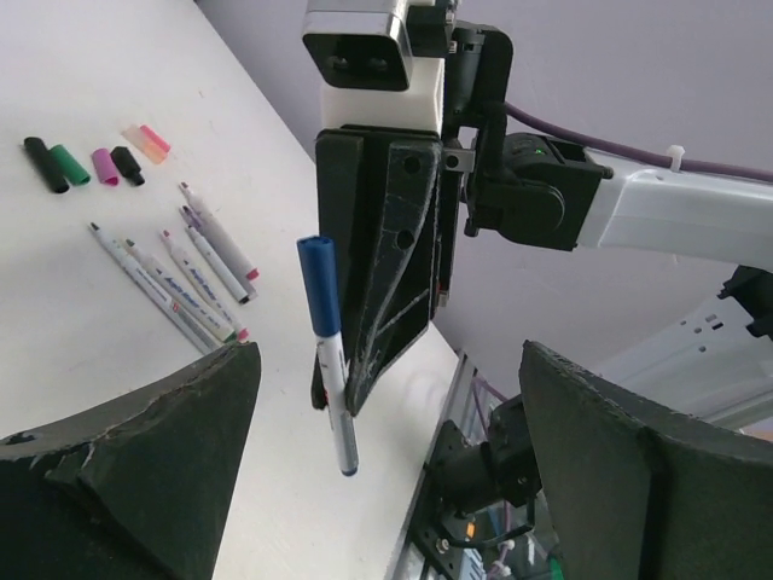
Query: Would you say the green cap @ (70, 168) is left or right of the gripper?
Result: left
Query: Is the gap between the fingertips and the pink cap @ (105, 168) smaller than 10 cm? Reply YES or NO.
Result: NO
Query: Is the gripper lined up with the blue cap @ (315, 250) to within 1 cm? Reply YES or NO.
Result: NO
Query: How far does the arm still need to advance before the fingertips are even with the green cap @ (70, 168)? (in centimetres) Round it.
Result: 21
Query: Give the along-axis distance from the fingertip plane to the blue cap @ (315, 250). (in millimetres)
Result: 28
